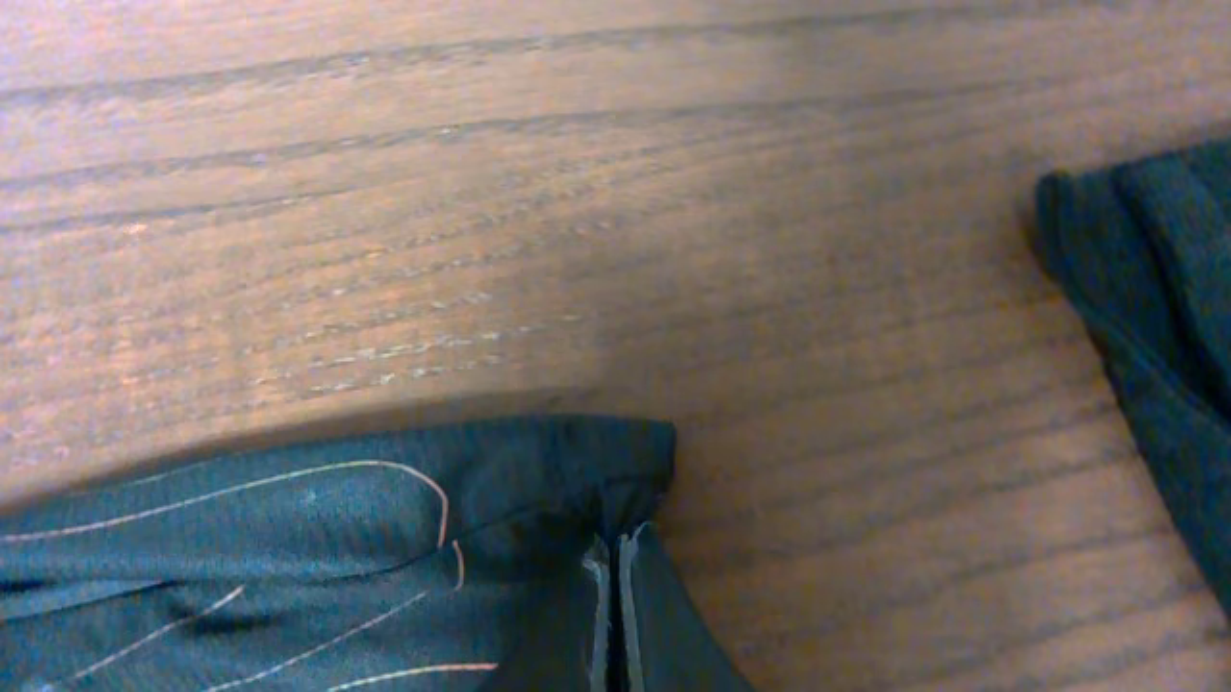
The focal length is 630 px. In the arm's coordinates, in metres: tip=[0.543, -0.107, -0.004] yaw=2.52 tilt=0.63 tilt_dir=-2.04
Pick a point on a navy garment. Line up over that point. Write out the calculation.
Navy garment: at (433, 558)
Going straight down, the gripper lands at: (613, 565)
Gap right in the image ≈ -0.029 m
Gap up in the image ≈ 0.001 m
Image right, in the arm's axes = (cos(yaw), sin(yaw)) = (cos(2.52), sin(2.52)) = (-0.813, 0.582)
Image up, in the arm's axes = (-sin(yaw), cos(yaw)) = (-0.582, -0.813)
Move = gap right × image right + gap up × image up = -0.029 × (-0.813, 0.582) + 0.001 × (-0.582, -0.813) = (0.023, -0.018) m
Target = tip + move = (0.543, -0.107) + (0.023, -0.018) = (0.566, -0.125) m
Length of the move = √(0.023² + (-0.018)²) = 0.029 m
Already lined up (within 0.02 m)? 0.029 ≥ 0.02, so no
